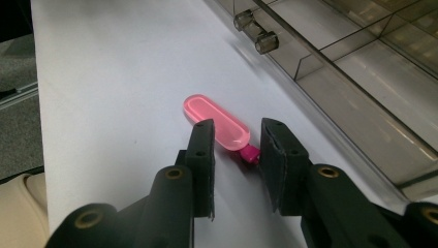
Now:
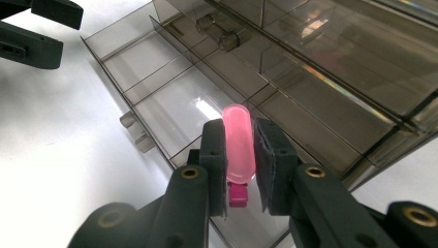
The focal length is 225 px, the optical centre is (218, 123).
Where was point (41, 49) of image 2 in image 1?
moved
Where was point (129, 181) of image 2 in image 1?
[237, 85]
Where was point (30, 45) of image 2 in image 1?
moved
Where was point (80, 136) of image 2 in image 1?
[175, 39]
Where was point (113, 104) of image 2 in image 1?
[211, 15]
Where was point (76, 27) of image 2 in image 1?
out of view
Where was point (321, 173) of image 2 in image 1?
on the gripper
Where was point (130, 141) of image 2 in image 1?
[235, 49]
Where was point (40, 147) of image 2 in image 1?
[132, 44]
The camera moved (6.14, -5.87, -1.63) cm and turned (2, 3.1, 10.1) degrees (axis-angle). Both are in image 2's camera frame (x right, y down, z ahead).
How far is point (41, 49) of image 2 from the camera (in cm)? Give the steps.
In image 1: it moved, so can't triangulate
Estimated depth: about 15.0 cm
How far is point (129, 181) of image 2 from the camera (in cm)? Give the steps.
In image 1: (237, 85)
Lens distortion: small
Corrected for the turn = (237, 85) rotated by (-2, -3.1, -10.1) degrees = (219, 91)
Parallax in x = 219 - 129 = 90 px
Pixels from centre = 219 - 218 = 1 px
Depth = (focal length * move right - pixels from centre * move ahead) / parallax = (225 * 6.14 - 1 * (-1.63)) / 90 = (1381.5 - (-1.63)) / 90 = 1383.13 / 90 = 15.4 cm
